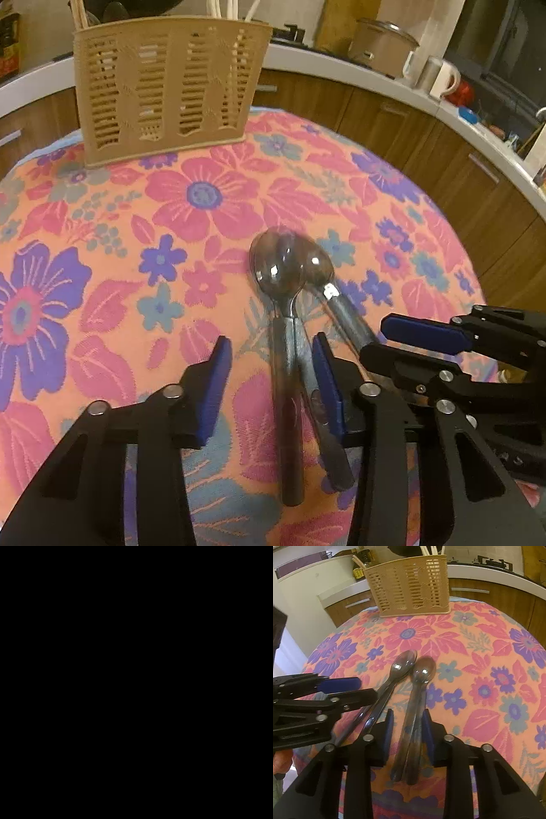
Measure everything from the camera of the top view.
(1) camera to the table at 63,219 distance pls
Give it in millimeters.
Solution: 156mm.
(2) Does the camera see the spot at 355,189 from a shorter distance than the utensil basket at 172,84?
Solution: No.
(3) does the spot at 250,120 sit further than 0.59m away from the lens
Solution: No.
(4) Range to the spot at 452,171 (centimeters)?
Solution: 73cm.
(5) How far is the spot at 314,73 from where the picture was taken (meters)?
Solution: 0.42m.
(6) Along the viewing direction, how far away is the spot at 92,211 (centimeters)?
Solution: 17cm.
